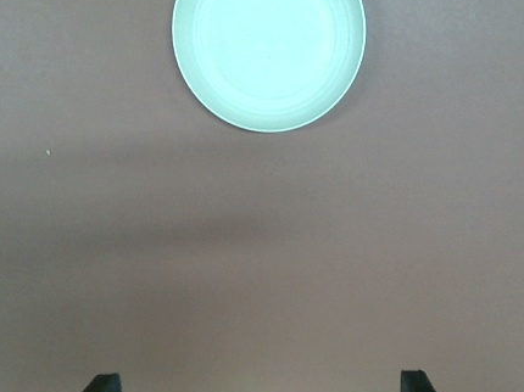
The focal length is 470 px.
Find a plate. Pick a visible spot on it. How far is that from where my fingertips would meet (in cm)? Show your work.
Where the fingertips would meet: pixel (261, 379), depth ~ 16.4 cm
Plate: pixel (269, 26), depth ~ 56.0 cm
Forward = object depth - fingertip depth = 56.0 - 16.4 = 39.6 cm
Right of the fingertips ~ -1.7 cm
Down from the fingertips ~ -27.6 cm
Total distance = sqrt(forward**2 + right**2 + down**2) = sqrt(39.6**2 + (-1.7)**2 + (-27.6)**2) = 48.3 cm
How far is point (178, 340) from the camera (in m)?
0.680
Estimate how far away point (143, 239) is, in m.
0.640
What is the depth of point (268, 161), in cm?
60.8
